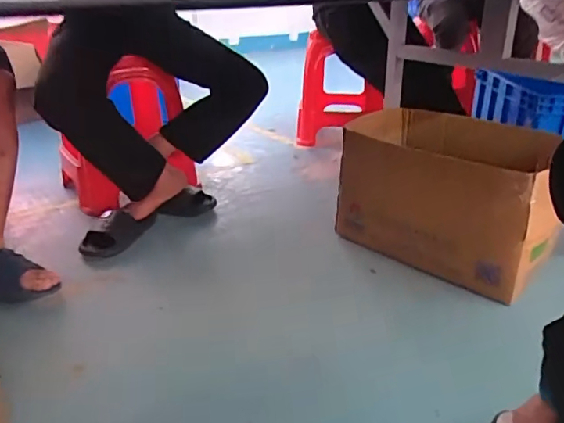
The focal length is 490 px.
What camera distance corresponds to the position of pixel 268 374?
2.811ft

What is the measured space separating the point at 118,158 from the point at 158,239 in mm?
235

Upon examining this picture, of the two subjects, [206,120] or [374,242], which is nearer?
[374,242]

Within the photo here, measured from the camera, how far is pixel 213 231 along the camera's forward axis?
139.5 cm

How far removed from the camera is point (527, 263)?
1018 mm

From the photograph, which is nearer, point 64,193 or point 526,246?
point 526,246

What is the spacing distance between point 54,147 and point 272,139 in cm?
83.4

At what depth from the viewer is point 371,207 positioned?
1171 mm

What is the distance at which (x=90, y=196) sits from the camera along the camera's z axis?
1442 mm

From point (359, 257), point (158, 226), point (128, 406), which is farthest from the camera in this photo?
point (158, 226)

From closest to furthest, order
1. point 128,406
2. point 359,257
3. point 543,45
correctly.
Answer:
point 128,406
point 359,257
point 543,45

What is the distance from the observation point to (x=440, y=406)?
2.709 feet

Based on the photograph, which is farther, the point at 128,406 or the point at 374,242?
the point at 374,242

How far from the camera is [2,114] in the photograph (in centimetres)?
107.8

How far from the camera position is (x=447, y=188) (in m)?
1.06

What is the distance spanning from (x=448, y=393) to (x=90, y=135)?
37.30 inches

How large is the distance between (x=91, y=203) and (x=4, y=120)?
416mm

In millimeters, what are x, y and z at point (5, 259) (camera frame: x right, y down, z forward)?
(-587, 102, 1054)

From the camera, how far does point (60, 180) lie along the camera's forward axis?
60.21 inches

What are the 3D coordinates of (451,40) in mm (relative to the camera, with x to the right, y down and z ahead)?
(640, -645, 1795)

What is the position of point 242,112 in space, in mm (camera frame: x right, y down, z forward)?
(-117, -289, 1421)

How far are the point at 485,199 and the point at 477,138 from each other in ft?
1.02

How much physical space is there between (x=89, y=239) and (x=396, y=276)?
0.76m
